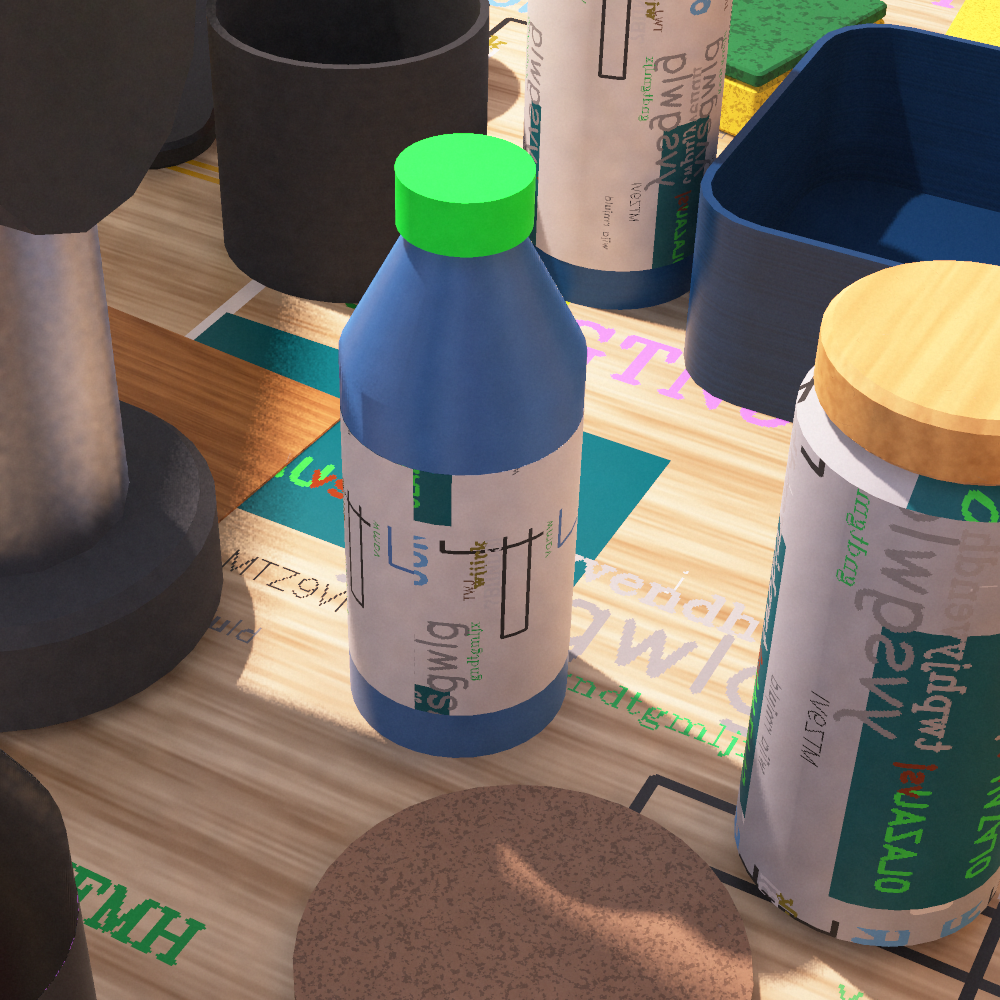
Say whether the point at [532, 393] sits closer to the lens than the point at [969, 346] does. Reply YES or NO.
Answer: NO
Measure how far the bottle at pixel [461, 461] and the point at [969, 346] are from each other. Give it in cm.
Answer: 11.6 cm
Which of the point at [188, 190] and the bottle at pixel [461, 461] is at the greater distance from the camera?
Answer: the point at [188, 190]
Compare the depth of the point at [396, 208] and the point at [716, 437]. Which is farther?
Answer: the point at [716, 437]
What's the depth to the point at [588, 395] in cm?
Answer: 60.3 cm
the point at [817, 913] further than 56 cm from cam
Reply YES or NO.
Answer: NO
